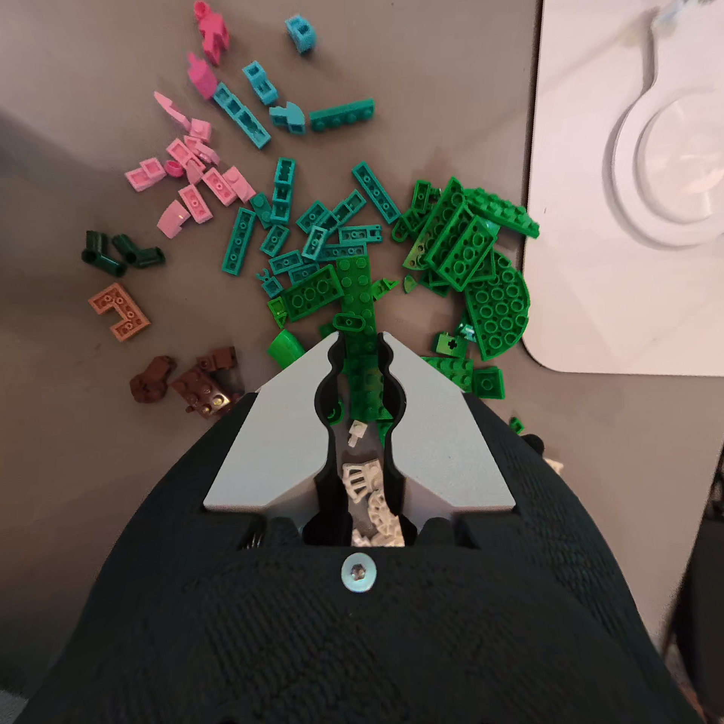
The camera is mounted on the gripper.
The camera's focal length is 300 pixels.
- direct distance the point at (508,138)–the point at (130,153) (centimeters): 19.2
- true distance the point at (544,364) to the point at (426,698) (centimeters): 16.8
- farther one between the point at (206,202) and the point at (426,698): point at (206,202)
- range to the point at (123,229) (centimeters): 15.0
